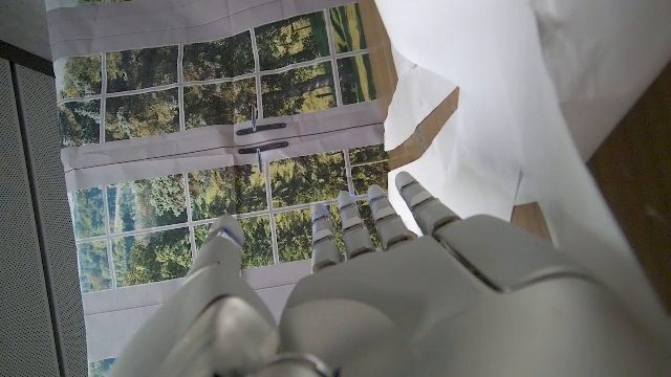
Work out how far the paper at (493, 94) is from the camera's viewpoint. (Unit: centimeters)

Roughly 14.0 cm

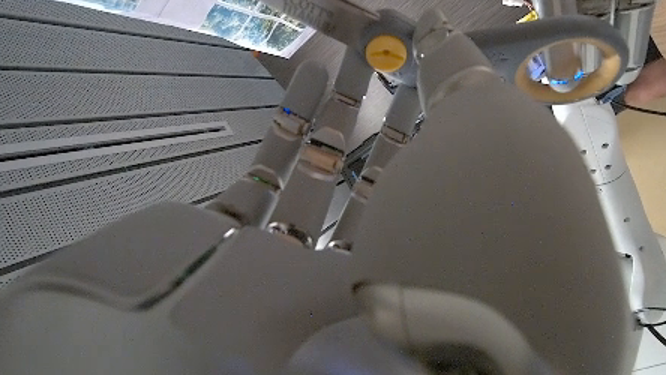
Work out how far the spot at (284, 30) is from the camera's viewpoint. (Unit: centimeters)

Roughly 105.4 cm

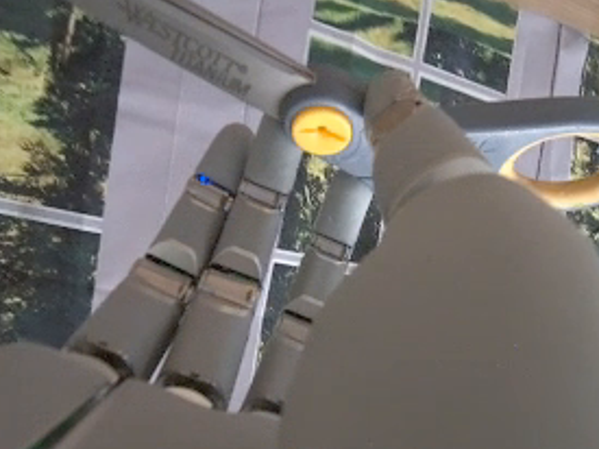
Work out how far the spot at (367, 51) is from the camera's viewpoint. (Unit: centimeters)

Roughly 49.9 cm

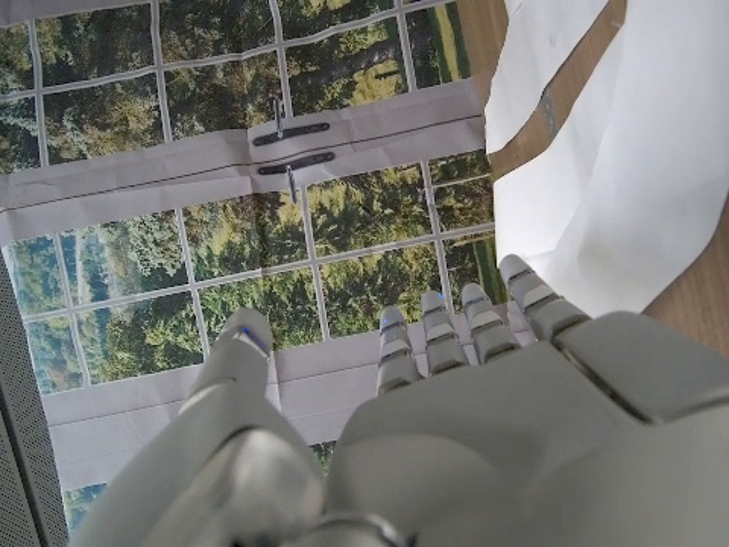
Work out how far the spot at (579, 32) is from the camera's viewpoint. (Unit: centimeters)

Roughly 18.5 cm

